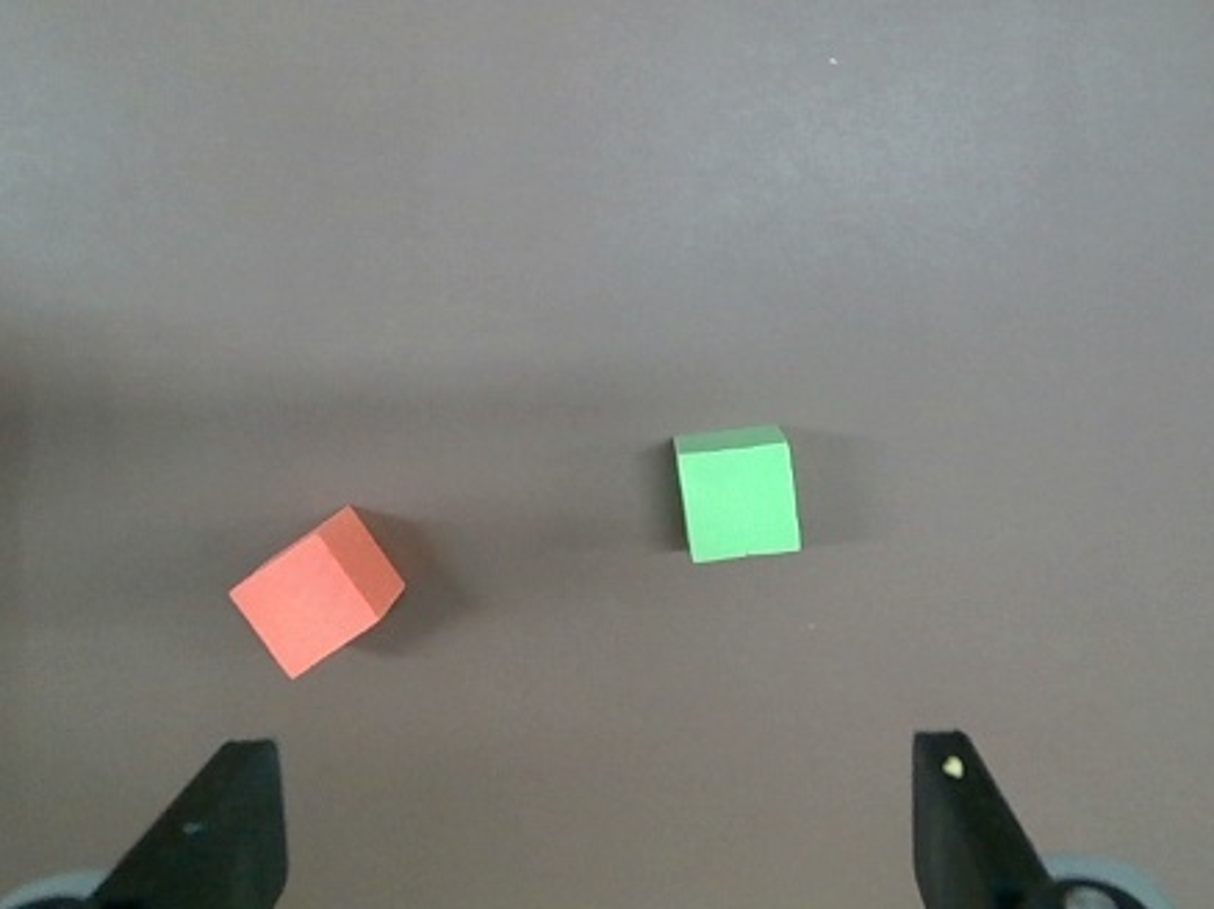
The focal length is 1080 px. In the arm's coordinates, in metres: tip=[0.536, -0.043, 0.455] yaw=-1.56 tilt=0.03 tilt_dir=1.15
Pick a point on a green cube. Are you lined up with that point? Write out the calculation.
Green cube: pixel (735, 472)
Going straight down, the gripper lands at: (669, 381)
Gap right in the picture ≈ 0.035 m
Gap up in the picture ≈ -0.041 m
Picture right, in the arm's axes = (cos(yaw), sin(yaw)) = (cos(-1.56), sin(-1.56)) = (0.011, -1.000)
Picture up, in the arm's axes = (-sin(yaw), cos(yaw)) = (1.000, 0.011)
Move = gap right · picture right + gap up · picture up = 0.035 · (0.011, -1.000) + (-0.041) · (1.000, 0.011) = (-0.041, -0.035) m
Target = tip + move = (0.536, -0.043) + (-0.041, -0.035) = (0.495, -0.078) m
Distance to move = √((-0.041)² + (-0.035)²) = 0.054 m
Lined up (within 0.02 m)? 0.054 ≥ 0.02, so no
